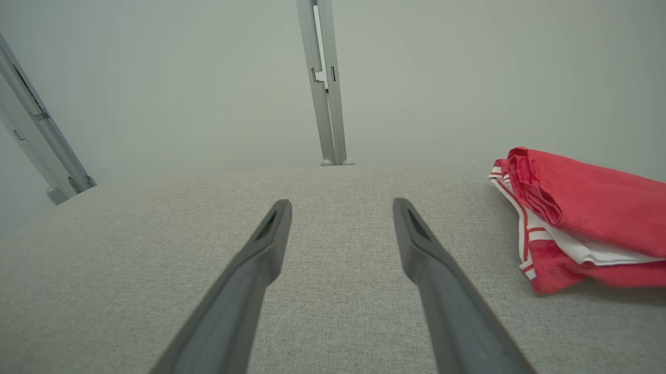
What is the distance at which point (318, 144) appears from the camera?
0.78 meters

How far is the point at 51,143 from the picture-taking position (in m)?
0.92

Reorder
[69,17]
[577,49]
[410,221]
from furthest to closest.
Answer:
[69,17]
[577,49]
[410,221]

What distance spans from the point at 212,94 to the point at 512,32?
0.79 metres

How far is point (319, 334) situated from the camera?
8.09 inches

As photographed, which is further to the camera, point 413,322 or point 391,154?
point 391,154

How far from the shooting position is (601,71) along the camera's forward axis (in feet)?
1.82

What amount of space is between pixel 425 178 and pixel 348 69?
0.40 m

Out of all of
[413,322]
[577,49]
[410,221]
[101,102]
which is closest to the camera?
[410,221]

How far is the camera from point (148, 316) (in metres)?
0.24

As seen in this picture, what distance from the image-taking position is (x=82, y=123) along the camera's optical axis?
887mm

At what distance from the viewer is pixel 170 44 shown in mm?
696

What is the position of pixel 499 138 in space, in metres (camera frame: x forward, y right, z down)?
(0.674, 0.446, -0.125)

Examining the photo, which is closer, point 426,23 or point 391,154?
point 426,23

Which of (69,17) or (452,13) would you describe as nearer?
(452,13)

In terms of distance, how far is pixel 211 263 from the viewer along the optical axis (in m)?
0.28

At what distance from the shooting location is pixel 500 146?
684 mm

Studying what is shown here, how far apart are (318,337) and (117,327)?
0.19 m

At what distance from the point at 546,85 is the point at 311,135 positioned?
60.3 cm

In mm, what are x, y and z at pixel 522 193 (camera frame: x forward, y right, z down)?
(256, 193, 8)

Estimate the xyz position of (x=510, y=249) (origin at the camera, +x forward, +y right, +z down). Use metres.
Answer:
(0.251, 0.178, 0.064)

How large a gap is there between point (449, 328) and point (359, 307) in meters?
0.17

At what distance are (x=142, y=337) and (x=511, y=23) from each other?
0.81m
